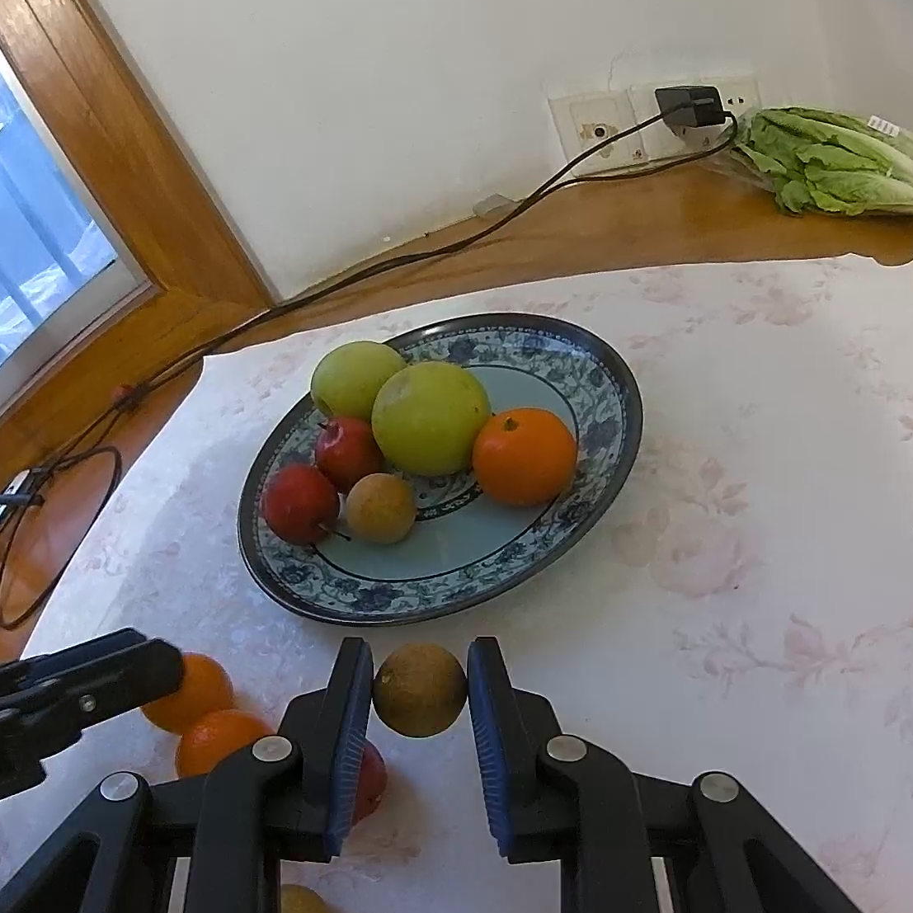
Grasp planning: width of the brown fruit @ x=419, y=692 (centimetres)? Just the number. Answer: 2.3
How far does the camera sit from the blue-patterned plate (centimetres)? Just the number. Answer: 17.9
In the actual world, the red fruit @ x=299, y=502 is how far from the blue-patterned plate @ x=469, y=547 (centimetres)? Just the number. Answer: 6.6
